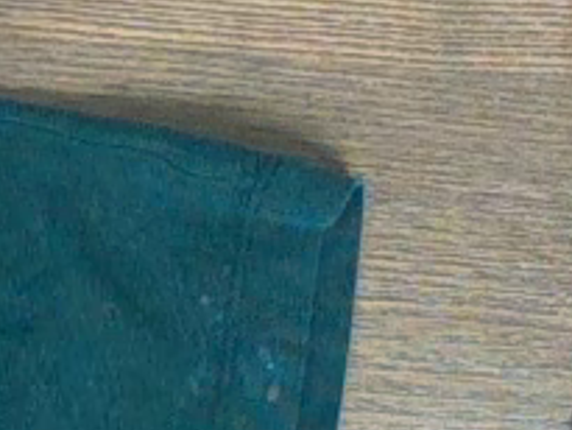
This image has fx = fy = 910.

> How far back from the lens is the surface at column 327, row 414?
10.0 inches.
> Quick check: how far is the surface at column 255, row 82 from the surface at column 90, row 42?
1.9 inches.
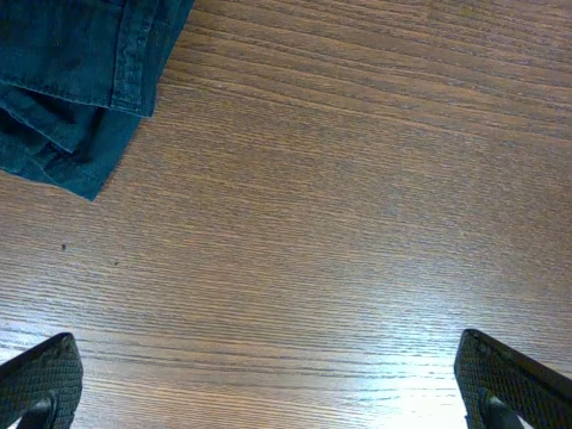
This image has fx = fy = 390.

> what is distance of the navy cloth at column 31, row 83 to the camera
6.2 inches.
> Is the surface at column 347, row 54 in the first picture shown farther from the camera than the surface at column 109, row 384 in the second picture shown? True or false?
True.
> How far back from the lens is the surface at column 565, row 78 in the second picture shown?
8.0 inches.
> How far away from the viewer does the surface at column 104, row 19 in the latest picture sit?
5.7 inches.
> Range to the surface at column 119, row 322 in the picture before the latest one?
9.8 inches.
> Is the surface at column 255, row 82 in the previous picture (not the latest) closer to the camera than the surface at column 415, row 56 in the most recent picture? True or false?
False.
